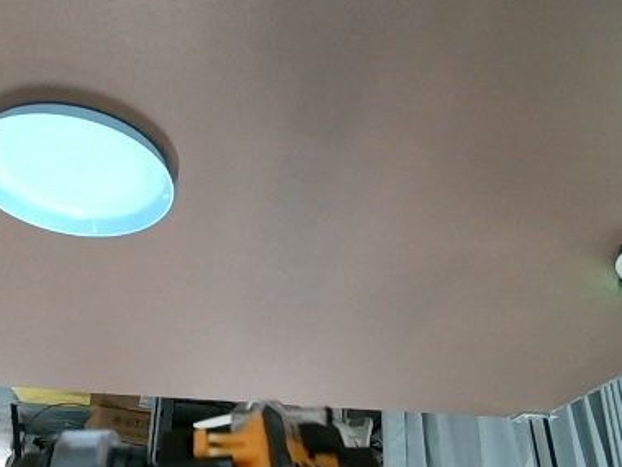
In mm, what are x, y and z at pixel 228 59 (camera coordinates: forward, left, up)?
(461, 61, 127)

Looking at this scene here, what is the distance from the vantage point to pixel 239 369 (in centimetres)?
102.5

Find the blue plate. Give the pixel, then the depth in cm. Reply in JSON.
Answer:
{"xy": [67, 167], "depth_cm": 56.3}

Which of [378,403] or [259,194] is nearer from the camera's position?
[259,194]

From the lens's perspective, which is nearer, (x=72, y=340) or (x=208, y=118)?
(x=208, y=118)

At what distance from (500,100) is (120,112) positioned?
30.0 centimetres

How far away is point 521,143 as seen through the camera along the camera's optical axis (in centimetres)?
54.9

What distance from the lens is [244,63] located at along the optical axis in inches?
18.24

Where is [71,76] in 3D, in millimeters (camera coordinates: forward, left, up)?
(469, 184, 121)

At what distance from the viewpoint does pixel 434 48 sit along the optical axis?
0.457 meters

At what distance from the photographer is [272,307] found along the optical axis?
0.826 meters

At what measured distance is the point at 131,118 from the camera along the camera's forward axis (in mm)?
512

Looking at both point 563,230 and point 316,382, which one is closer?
point 563,230

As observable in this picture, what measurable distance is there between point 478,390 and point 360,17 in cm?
83.6

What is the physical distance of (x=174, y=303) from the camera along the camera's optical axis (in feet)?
2.675

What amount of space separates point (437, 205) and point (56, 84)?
14.31 inches

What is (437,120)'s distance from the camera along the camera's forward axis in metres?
0.522

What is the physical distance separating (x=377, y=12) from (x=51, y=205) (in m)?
0.373
